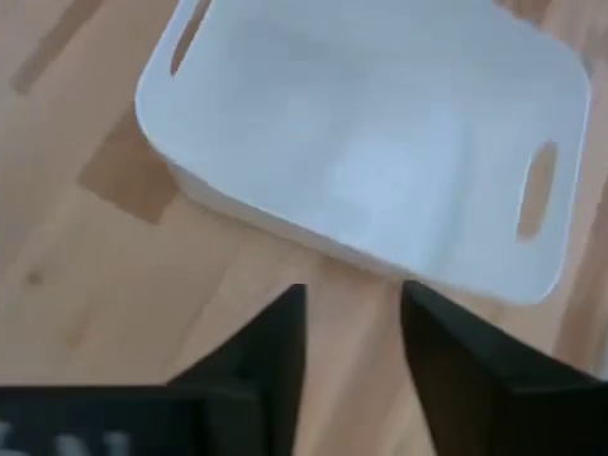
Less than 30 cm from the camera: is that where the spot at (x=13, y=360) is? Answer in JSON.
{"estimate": true}
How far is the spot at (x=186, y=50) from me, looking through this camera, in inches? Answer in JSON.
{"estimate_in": 10.1}
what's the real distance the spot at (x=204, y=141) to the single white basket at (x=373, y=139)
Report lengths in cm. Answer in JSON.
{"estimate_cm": 10.9}
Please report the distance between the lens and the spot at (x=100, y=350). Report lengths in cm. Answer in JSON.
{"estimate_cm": 21.1}
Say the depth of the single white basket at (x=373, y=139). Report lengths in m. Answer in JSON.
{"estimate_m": 0.275}
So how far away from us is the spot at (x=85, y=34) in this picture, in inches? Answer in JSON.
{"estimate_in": 9.6}
